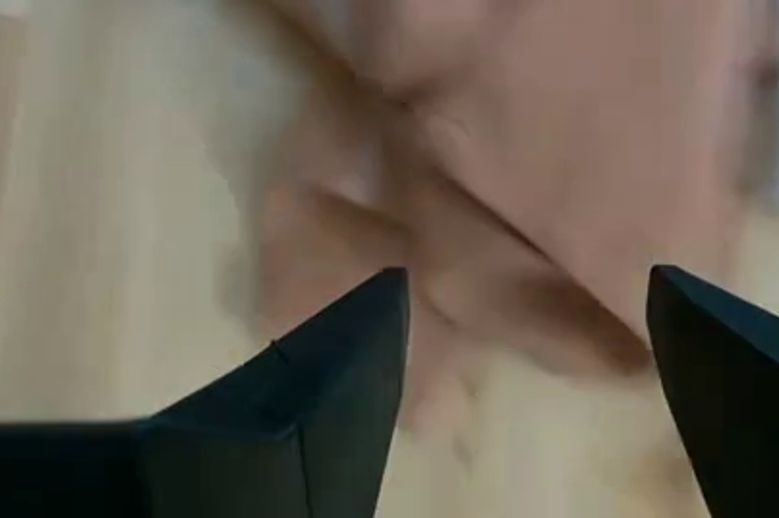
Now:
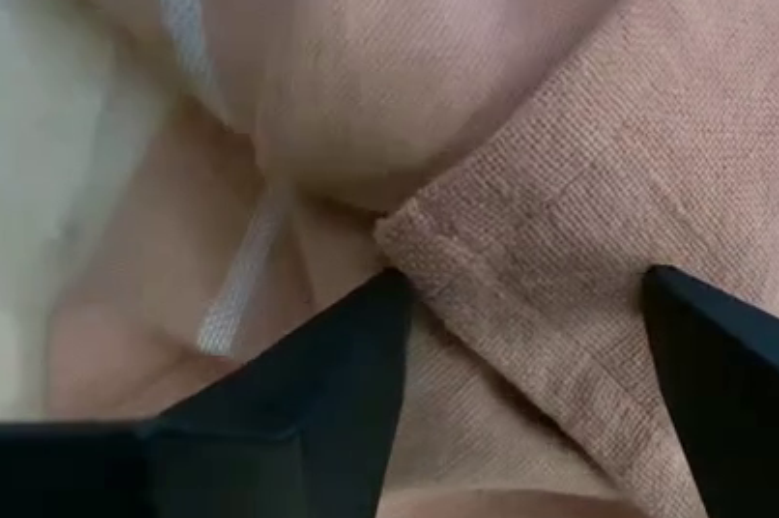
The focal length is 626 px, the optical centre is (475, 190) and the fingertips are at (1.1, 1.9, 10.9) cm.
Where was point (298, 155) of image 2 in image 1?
[387, 77]
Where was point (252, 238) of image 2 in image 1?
[368, 135]
